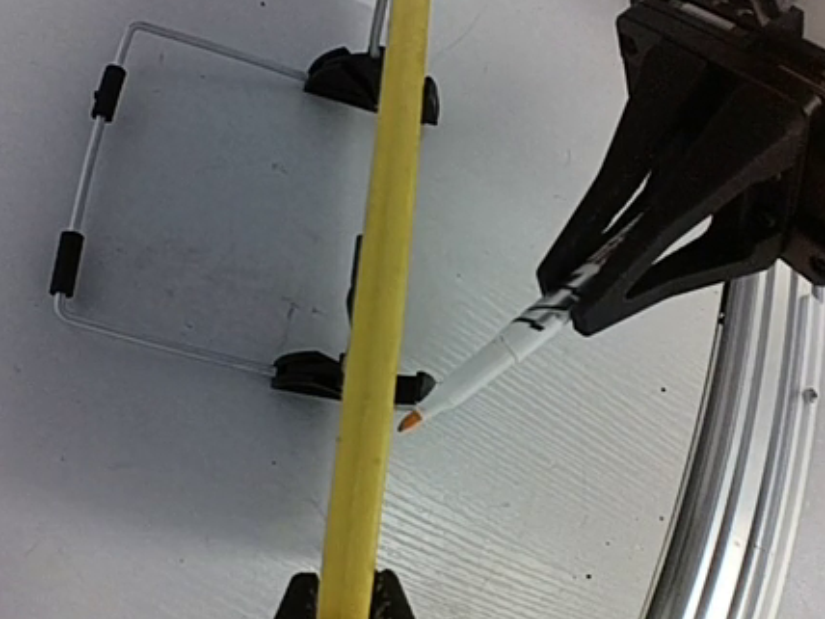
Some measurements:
> Assuming the marker at [544, 319] and the yellow strip at [355, 511] were identical in real size, which would cover more pixels, the yellow strip at [355, 511] or the marker at [544, 319]?
the yellow strip
> Pushing the marker at [544, 319] leftward: does that bring it nearer the image centre?
yes
> Using clock directions with 12 straight ahead, is the marker at [544, 319] nearer 3 o'clock or 9 o'clock for someone behind the camera facing the same way?
3 o'clock
> If a depth cutoff kept only the closer of the marker at [544, 319] and the yellow strip at [355, 511], would the marker at [544, 319] be kept?
no
